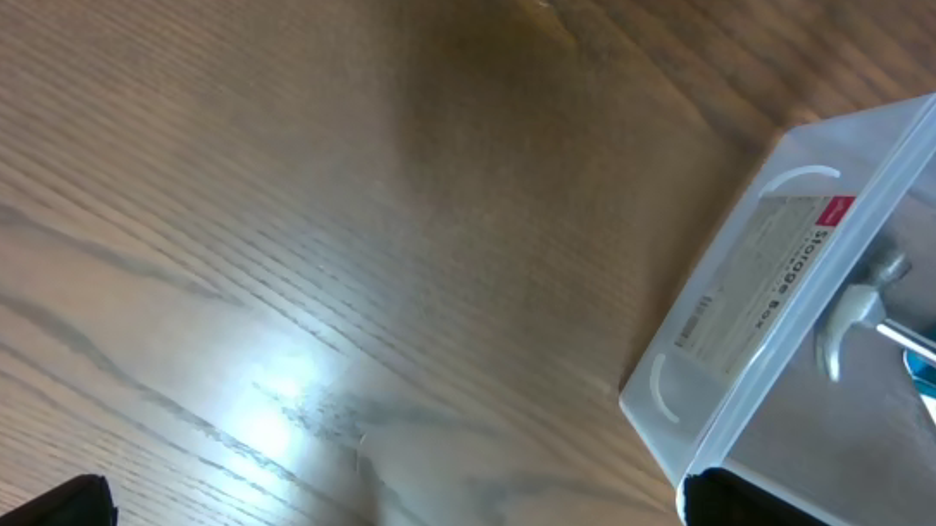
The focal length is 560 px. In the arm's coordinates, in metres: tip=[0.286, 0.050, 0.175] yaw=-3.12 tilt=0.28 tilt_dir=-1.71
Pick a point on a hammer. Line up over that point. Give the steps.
Hammer: pixel (857, 307)
Where the gripper would land: (401, 298)
Error right in the picture ≈ 0.234 m
Error up in the picture ≈ -0.005 m
Picture right, in the arm's axes = (cos(yaw), sin(yaw)) = (cos(-3.12), sin(-3.12)) = (-1.000, -0.022)
Picture up, in the arm's axes = (-sin(yaw), cos(yaw)) = (0.022, -1.000)
Move = error right × picture right + error up × picture up = 0.234 × (-1.000, -0.022) + (-0.005) × (0.022, -1.000) = (-0.234, 0.000) m
Target = tip + move = (0.286, 0.050) + (-0.234, 0.000) = (0.052, 0.050) m
Length of the move = √((-0.234)² + 0.000²) = 0.234 m
Lined up before moving (within 0.02 m)? 0.234 ≥ 0.02, so no
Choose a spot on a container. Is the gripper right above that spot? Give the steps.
Container: pixel (731, 400)
Where the gripper would land: (401, 298)
Error right in the picture ≈ 0.116 m
Error up in the picture ≈ -0.020 m
Picture right, in the arm's axes = (cos(yaw), sin(yaw)) = (cos(-3.12), sin(-3.12)) = (-1.000, -0.022)
Picture up, in the arm's axes = (-sin(yaw), cos(yaw)) = (0.022, -1.000)
Move = error right × picture right + error up × picture up = 0.116 × (-1.000, -0.022) + (-0.020) × (0.022, -1.000) = (-0.116, 0.017) m
Target = tip + move = (0.286, 0.050) + (-0.116, 0.017) = (0.170, 0.067) m
Length of the move = √((-0.116)² + 0.017²) = 0.117 m
Lined up (within 0.02 m)? 0.117 ≥ 0.02, so no
